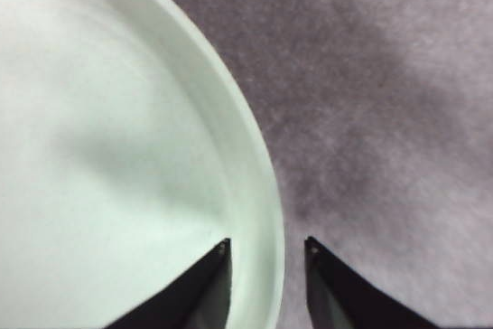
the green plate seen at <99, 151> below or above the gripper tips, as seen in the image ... above
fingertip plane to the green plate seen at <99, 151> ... 3.4 cm
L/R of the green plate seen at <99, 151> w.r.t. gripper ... left
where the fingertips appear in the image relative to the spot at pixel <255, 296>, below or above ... above
